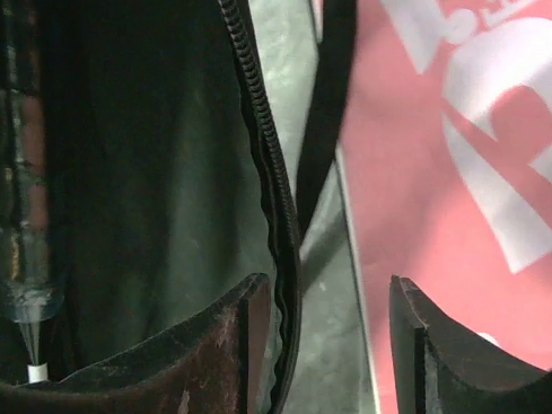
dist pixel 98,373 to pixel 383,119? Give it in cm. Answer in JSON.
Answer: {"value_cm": 16.9}
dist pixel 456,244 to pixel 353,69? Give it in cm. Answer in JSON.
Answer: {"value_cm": 10.0}
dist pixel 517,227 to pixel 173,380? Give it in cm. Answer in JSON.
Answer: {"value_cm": 12.4}
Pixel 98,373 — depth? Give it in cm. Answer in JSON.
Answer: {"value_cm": 7.8}
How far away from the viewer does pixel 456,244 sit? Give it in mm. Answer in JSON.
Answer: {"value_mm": 178}
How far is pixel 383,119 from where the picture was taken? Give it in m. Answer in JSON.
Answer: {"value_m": 0.216}
